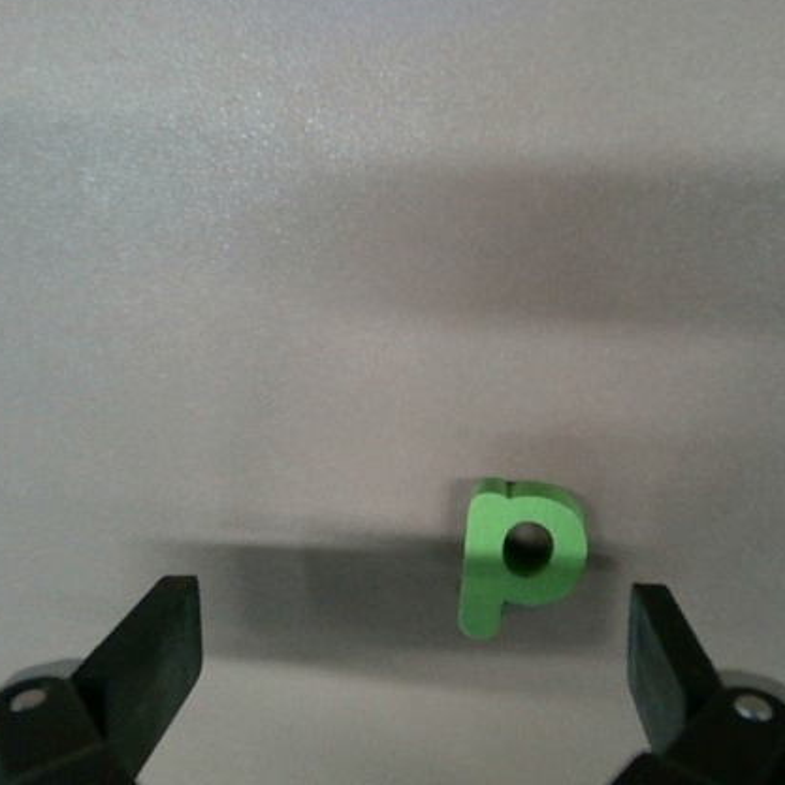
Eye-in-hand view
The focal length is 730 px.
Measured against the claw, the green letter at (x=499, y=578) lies right.
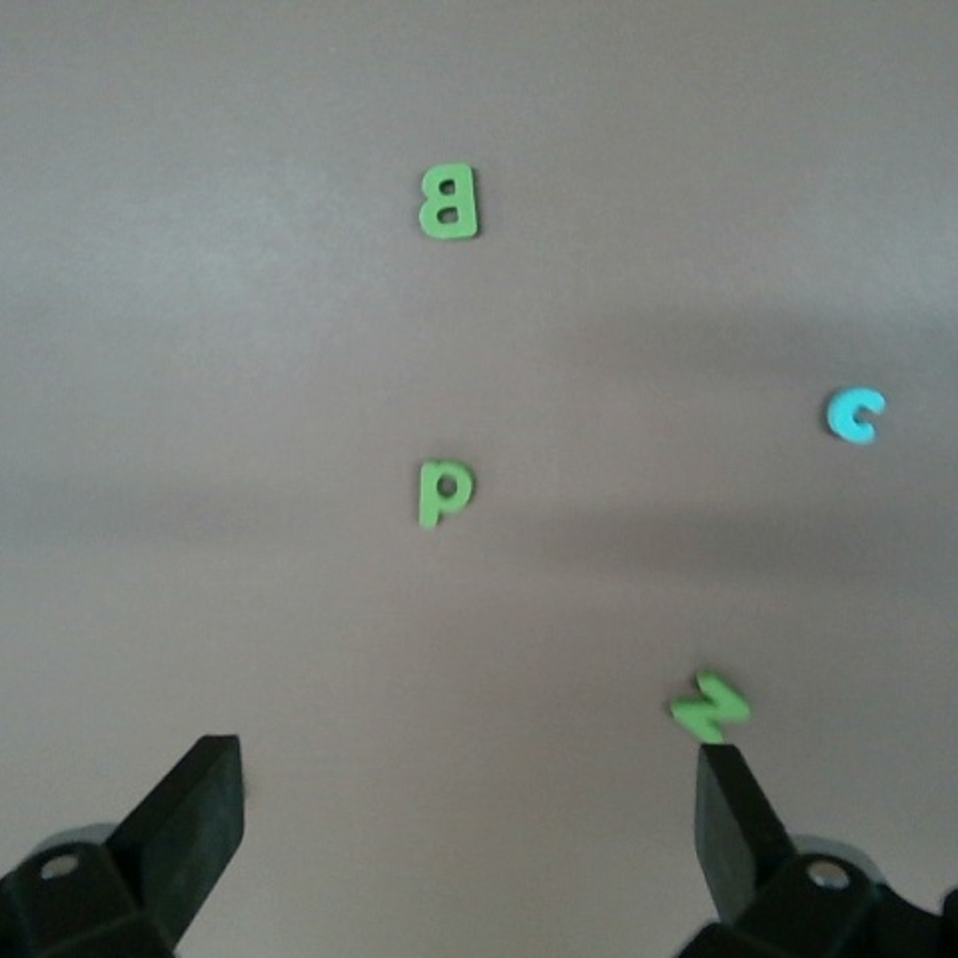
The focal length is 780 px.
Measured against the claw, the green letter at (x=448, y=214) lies left.
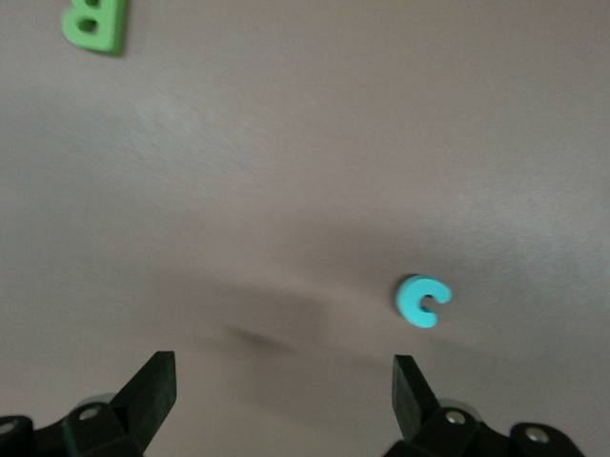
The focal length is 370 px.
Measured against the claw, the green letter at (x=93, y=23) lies left.
